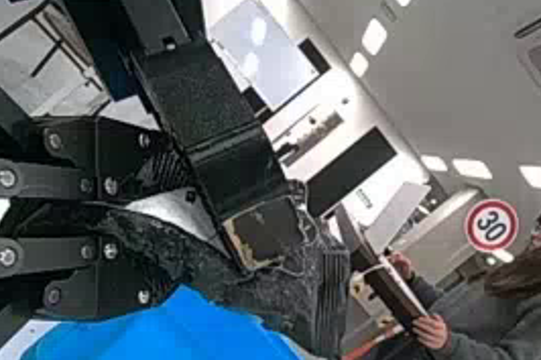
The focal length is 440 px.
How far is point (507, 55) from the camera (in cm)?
358.4
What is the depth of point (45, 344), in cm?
25.0
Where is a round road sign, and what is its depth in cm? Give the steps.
Pixel: (491, 224)
Edges: (466, 225), (517, 225)
Span in the image = 517 - 466 = 51 px
True span ≈ 42.0 cm
Depth = focal length · true span / span in the image = 440 · 42.0 / 51 = 362.4 cm
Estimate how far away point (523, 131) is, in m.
4.14
